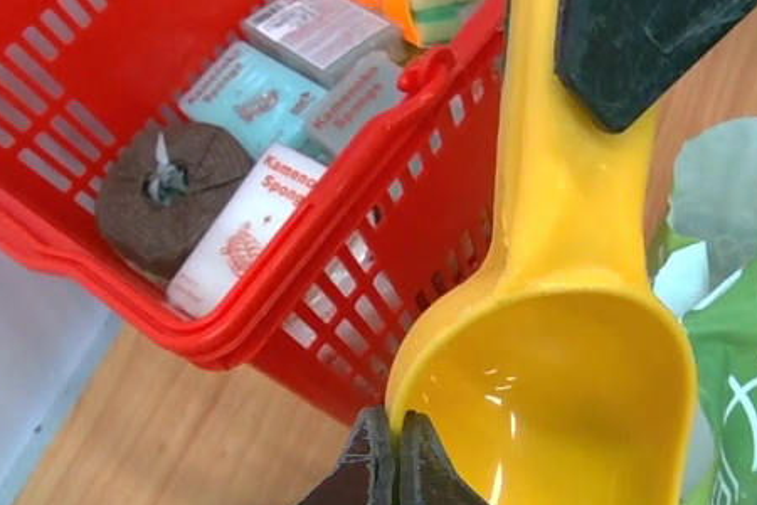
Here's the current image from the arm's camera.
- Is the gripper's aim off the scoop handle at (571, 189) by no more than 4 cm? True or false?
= false
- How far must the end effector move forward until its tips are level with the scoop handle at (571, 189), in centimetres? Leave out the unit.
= 1.1
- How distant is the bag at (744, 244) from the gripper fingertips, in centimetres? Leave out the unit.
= 17.1
